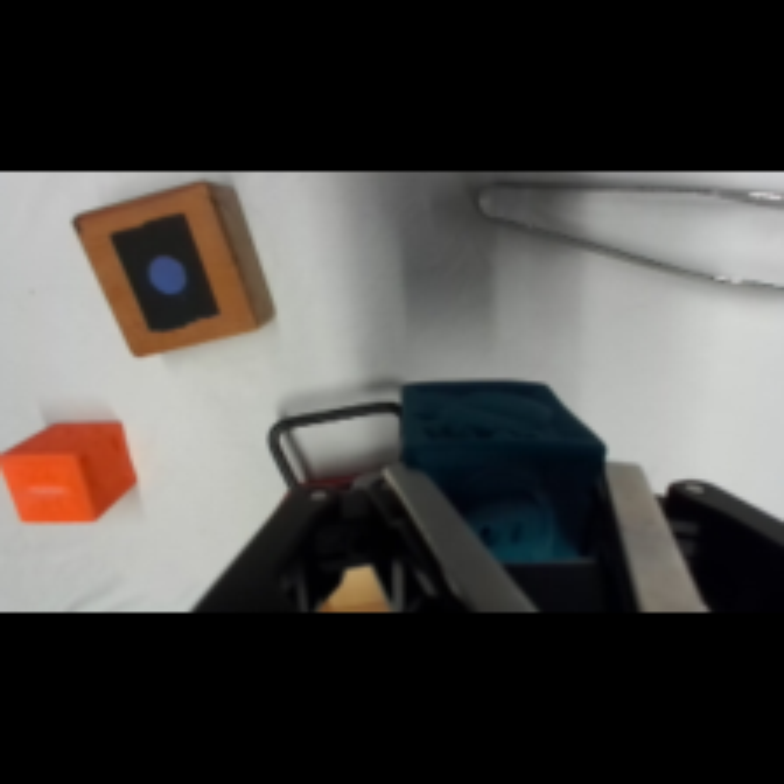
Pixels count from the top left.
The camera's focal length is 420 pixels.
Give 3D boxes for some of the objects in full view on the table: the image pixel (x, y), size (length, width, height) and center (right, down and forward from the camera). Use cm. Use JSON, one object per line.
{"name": "wooden block", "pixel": [176, 267], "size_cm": [9.0, 8.6, 3.8], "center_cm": [-13.1, -7.6, 27.2]}

